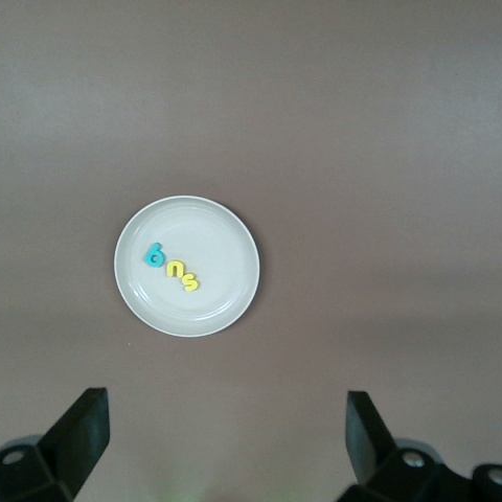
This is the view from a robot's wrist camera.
**In the tool frame, what's the up-or-down component of the offset to the beige plate at column 204, row 225 from the tool axis? Measure in cm.**
5.1 cm up

**Is the beige plate at column 204, row 225 right of the gripper or left of it?**
Left

**Quick check: fingertips to the beige plate at column 204, row 225, along the approach axis, how far? Measure in cm.**
40.6 cm

